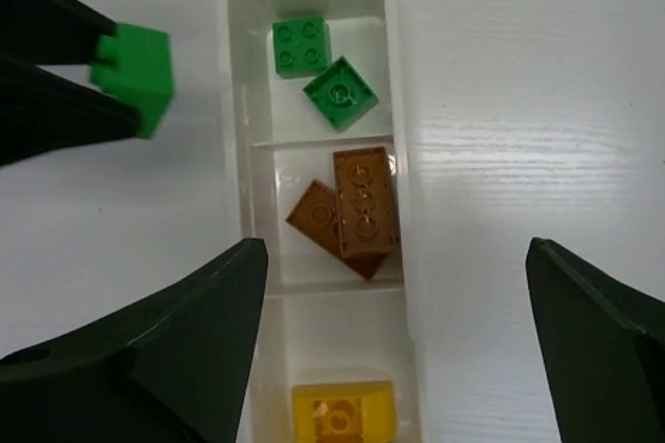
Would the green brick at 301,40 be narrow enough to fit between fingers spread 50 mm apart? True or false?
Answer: True.
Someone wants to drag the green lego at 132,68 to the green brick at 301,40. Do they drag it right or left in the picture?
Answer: Right.
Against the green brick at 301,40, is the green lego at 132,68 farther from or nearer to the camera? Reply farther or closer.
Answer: Closer.
